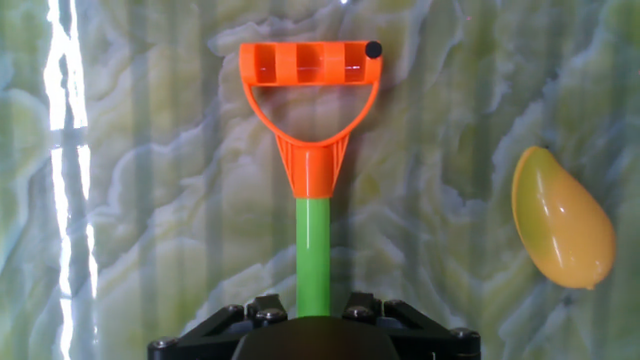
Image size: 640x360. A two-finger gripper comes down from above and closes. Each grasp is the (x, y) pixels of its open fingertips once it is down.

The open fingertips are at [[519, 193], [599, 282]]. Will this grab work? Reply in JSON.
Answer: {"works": false, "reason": "finger_hits_object"}

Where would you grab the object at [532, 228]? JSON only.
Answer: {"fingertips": [[499, 255], [589, 178]]}

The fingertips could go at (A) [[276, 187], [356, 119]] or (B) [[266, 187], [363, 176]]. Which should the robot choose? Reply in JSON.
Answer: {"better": "B", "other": "finger_hits_object"}

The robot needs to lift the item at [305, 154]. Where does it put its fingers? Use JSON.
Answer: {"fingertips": [[261, 158], [364, 156]]}

